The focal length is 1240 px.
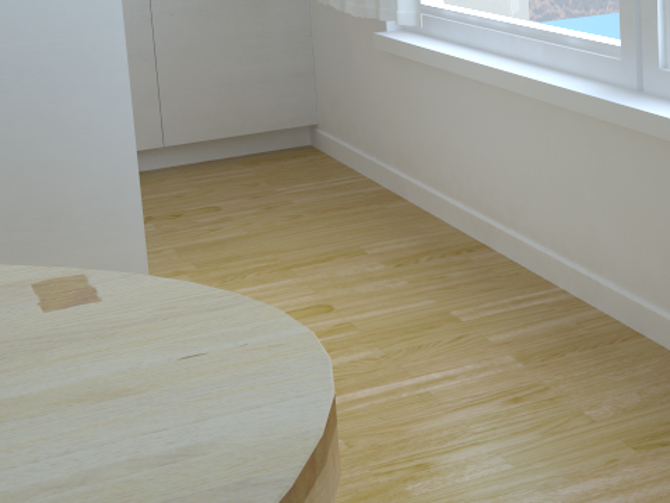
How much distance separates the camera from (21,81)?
261cm

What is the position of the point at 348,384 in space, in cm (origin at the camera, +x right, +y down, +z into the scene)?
(3, 28, 273)

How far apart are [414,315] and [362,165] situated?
1.38 m

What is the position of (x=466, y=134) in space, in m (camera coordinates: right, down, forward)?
(0.38, -0.33, 3.55)

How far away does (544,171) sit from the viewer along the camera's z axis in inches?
124

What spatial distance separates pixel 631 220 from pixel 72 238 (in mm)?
1238

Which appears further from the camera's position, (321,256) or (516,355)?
(321,256)

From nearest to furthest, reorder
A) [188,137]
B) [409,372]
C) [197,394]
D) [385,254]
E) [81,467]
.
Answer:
[81,467], [197,394], [409,372], [385,254], [188,137]

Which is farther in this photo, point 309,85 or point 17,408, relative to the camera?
point 309,85

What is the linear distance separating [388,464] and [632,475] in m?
0.45

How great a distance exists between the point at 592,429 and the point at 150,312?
1482 mm

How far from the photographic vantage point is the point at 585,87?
286cm

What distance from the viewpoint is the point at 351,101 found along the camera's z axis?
440 cm

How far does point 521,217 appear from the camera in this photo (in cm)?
332

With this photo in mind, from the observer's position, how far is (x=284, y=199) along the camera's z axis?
4.18 metres

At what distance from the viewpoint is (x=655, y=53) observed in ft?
8.79

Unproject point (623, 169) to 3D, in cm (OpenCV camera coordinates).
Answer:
(66, -18, 279)

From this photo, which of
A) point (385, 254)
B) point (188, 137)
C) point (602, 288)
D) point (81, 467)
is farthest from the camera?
point (188, 137)

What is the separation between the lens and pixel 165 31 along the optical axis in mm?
4491

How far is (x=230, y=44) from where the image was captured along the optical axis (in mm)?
4588

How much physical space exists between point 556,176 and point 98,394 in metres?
2.26

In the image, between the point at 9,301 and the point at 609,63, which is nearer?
the point at 9,301

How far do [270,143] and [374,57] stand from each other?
84cm
